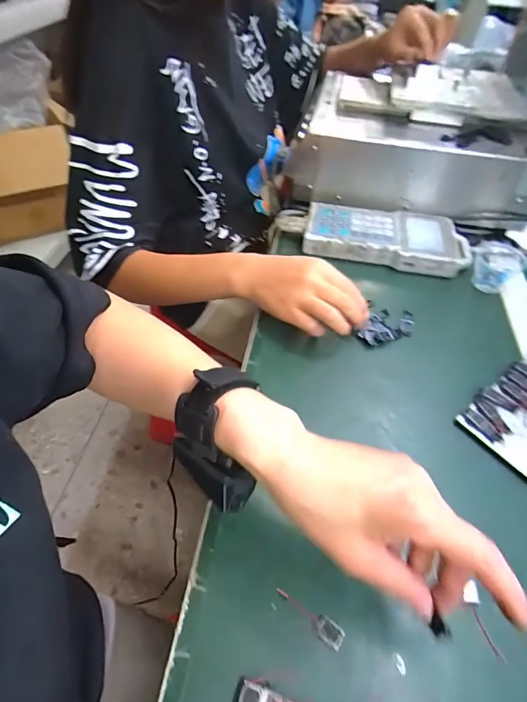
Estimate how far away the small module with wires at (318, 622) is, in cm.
27.6
